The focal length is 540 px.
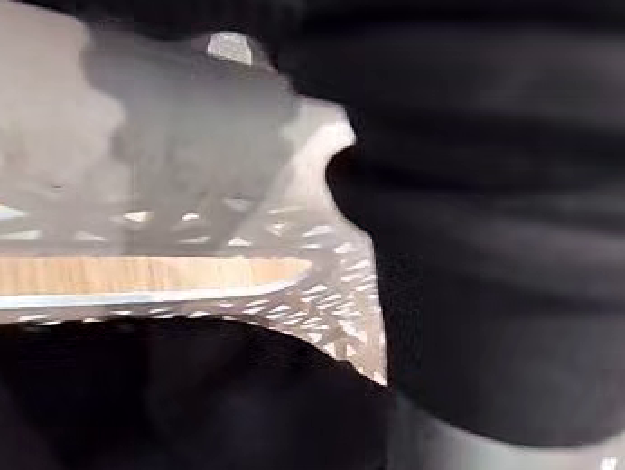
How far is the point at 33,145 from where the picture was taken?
0.252 ft

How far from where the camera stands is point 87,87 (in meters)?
0.082

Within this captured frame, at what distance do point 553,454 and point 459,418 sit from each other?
13mm

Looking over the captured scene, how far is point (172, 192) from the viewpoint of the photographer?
9.5cm

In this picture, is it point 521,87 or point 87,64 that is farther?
point 87,64

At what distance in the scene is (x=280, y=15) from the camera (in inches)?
2.65

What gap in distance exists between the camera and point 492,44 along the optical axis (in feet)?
0.154

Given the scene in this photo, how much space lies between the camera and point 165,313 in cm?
13.0

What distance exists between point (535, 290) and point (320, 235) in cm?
4.5

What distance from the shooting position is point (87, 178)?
85 millimetres

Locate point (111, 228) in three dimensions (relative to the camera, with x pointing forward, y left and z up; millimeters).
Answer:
(88, 33, 1)

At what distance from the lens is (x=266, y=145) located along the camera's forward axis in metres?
0.100

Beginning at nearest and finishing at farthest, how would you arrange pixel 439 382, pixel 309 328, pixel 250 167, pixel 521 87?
1. pixel 521 87
2. pixel 439 382
3. pixel 250 167
4. pixel 309 328

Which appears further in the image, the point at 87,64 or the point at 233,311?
the point at 233,311

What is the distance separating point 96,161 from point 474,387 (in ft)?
0.209

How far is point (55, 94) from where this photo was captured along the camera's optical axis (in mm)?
79

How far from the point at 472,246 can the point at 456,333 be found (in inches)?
0.49

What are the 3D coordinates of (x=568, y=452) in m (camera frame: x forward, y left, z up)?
(0.069, -0.032, -0.027)

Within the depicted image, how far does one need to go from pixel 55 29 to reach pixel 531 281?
0.071 meters

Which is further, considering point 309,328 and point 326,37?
point 309,328

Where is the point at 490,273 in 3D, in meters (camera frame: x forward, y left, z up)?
(0.055, -0.017, -0.004)

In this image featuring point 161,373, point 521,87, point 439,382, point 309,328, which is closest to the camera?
point 521,87
